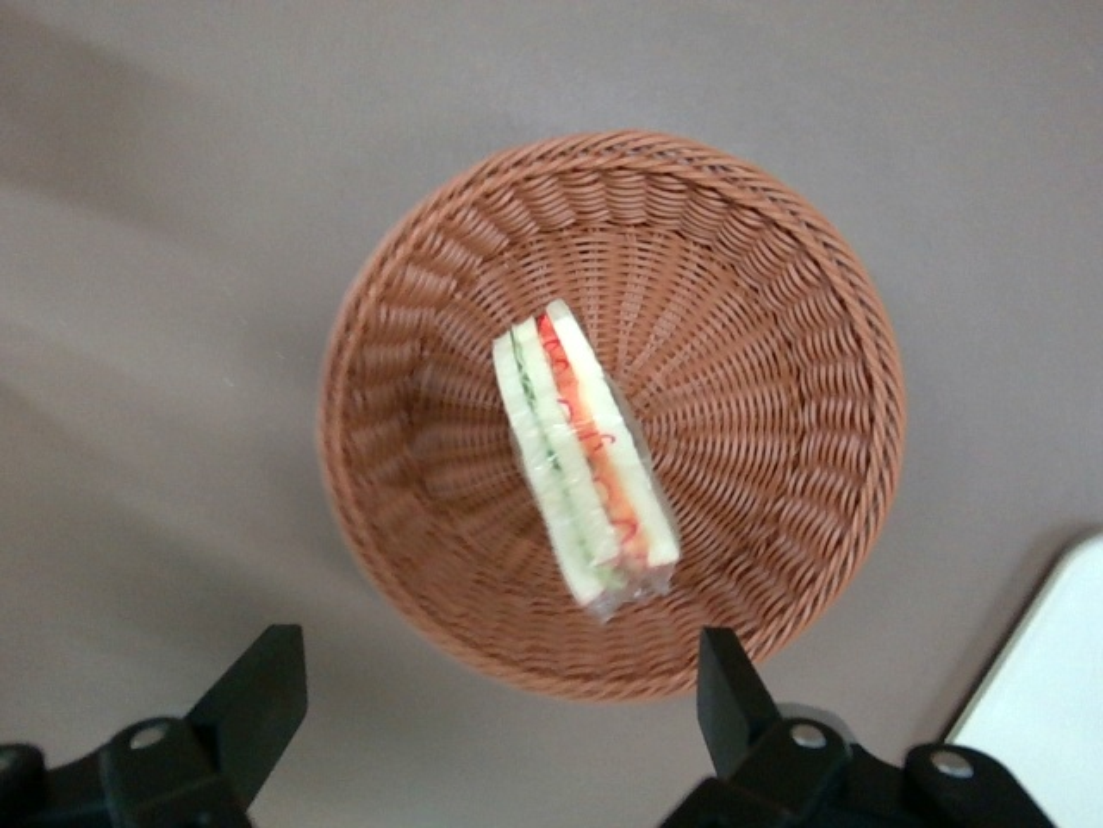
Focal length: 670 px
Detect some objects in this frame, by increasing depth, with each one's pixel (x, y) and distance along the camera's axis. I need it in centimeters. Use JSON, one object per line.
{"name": "wrapped sandwich", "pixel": [612, 535], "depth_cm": 27.5}
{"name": "brown wicker basket", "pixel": [754, 352], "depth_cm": 36.1}
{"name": "white rectangular board", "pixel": [1038, 709], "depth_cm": 41.4}

